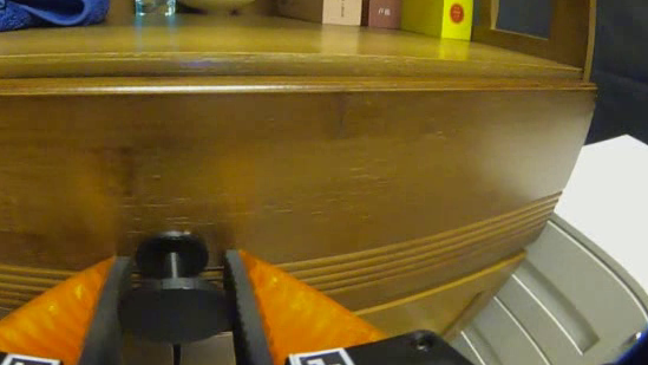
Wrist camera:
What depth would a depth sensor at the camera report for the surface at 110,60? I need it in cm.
10.5
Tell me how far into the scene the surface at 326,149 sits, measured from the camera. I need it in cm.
15.1
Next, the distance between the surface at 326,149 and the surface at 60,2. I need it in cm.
19.2
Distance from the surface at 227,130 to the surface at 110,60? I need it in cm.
4.9
